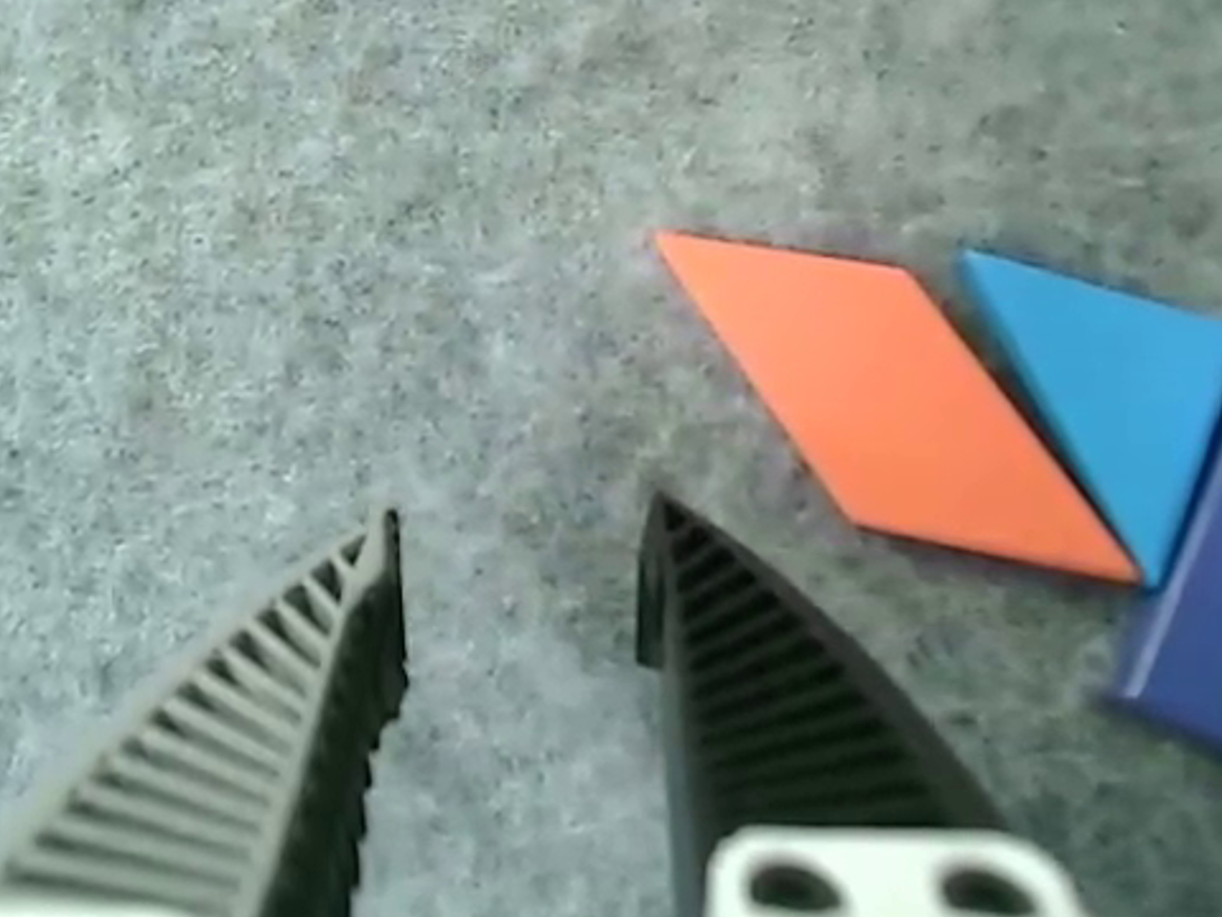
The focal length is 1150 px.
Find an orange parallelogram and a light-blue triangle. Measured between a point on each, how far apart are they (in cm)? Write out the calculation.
Orange parallelogram: at (843, 347), depth ≈ 15.0 cm
Light-blue triangle: at (1126, 375), depth ≈ 14.3 cm
Gap in the image plane ≈ 3.3 cm
Depth gap = 15.0 − 14.3 = 0.7 cm
Distance = √(gap in the image plane² + depth gap²) = √(3.3² + 0.7²) = 3.4 cm
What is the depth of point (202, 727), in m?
0.092
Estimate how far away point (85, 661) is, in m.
0.168
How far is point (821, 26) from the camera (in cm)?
16.8
